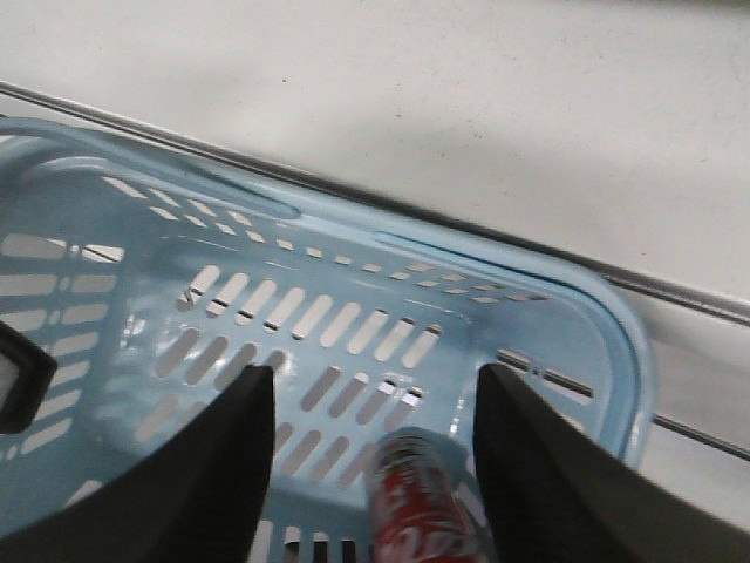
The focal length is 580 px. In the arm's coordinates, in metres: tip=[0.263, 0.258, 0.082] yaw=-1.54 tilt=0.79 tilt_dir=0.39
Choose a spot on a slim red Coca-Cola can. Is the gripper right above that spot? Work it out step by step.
Slim red Coca-Cola can: at (423, 527)
Going straight down, the gripper lands at: (474, 443)
Error right in the picture ≈ -0.036 m
Error up in the picture ≈ -0.037 m
Picture right, in the arm's axes = (cos(yaw), sin(yaw)) = (cos(-1.54), sin(-1.54)) = (0.031, -1.000)
Picture up, in the arm's axes = (-sin(yaw), cos(yaw)) = (1.000, 0.031)
Move = error right × picture right + error up × picture up = -0.036 × (0.031, -1.000) + (-0.037) × (1.000, 0.031) = (-0.038, 0.035) m
Goal = tip + move = (0.263, 0.258) + (-0.038, 0.035) = (0.225, 0.293) m
Length of the move = √((-0.038)² + 0.035²) = 0.052 m
Lined up (within 0.02 m)? 0.052 ≥ 0.02, so no
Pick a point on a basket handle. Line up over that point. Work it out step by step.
Basket handle: at (138, 161)
Going straight down, the gripper lands at: (474, 443)
Error right in the picture ≈ -0.093 m
Error up in the picture ≈ 0.087 m
Picture right, in the arm's axes = (cos(yaw), sin(yaw)) = (cos(-1.54), sin(-1.54)) = (0.031, -1.000)
Picture up, in the arm's axes = (-sin(yaw), cos(yaw)) = (1.000, 0.031)
Move = error right × picture right + error up × picture up = -0.093 × (0.031, -1.000) + 0.087 × (1.000, 0.031) = (0.084, 0.096) m
Goal = tip + move = (0.263, 0.258) + (0.084, 0.096) = (0.347, 0.354) m
Length of the move = √(0.084² + 0.096²) = 0.128 m
Lined up to begin with (within 0.02 m)? 0.128 ≥ 0.02, so no
